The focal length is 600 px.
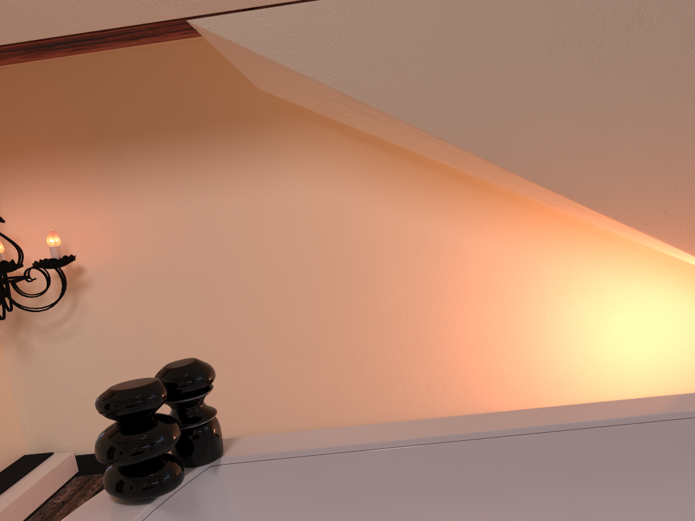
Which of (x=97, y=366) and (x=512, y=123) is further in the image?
(x=97, y=366)

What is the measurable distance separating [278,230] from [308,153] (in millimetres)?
364

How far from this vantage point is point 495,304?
2.68 m

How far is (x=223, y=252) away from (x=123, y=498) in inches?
68.7

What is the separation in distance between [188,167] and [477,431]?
1940mm

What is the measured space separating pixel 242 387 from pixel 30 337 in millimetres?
1027

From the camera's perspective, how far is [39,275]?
2.77 meters

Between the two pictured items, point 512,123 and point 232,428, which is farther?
point 232,428

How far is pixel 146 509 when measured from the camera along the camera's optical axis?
1048 mm

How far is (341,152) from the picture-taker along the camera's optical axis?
2625 mm

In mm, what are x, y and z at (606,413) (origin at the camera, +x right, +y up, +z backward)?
(516, -257, -1199)

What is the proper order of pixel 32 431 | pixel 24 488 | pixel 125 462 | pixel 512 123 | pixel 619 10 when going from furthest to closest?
pixel 32 431
pixel 24 488
pixel 512 123
pixel 619 10
pixel 125 462

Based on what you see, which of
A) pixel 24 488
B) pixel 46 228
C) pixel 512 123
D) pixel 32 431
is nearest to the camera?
pixel 512 123

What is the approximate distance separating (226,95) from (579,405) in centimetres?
201

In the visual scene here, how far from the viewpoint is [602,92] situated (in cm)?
144

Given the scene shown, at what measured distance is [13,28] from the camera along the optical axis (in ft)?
4.17

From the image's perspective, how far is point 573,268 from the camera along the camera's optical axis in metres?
2.64

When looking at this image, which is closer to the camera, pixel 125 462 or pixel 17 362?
pixel 125 462

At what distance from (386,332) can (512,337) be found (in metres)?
0.57

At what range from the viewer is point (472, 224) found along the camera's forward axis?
263 centimetres

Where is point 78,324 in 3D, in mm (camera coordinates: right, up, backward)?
(-1255, -187, -2804)

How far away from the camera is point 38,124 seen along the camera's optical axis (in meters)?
2.68

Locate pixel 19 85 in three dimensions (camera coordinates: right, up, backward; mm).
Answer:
(-1451, 882, -2660)
